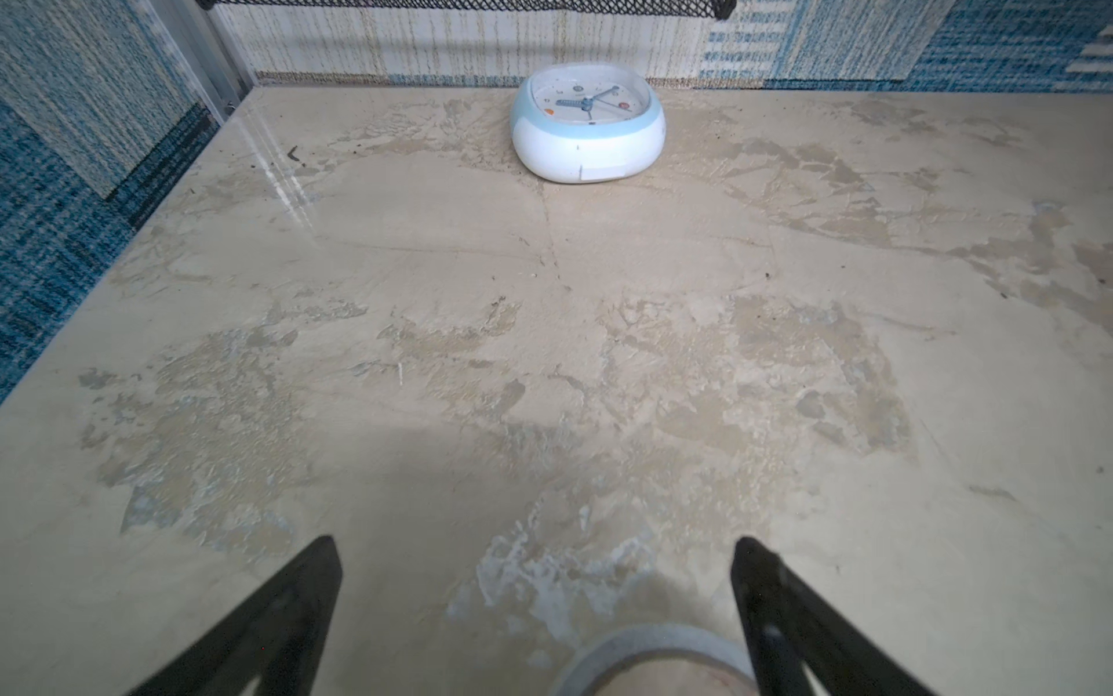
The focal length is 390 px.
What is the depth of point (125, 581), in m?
0.145
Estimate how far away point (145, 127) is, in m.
0.294
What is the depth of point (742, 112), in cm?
32.0
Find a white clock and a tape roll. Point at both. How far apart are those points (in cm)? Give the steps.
White clock: pixel (586, 129), depth ≈ 24.6 cm
Tape roll: pixel (650, 651), depth ≈ 12.0 cm
Gap across the image ≈ 21.5 cm
Depth gap = 24.6 − 12.0 = 12.6 cm
Straight-line distance = √(gap across the image² + depth gap²) = √(21.5² + 12.6²) = 24.9 cm
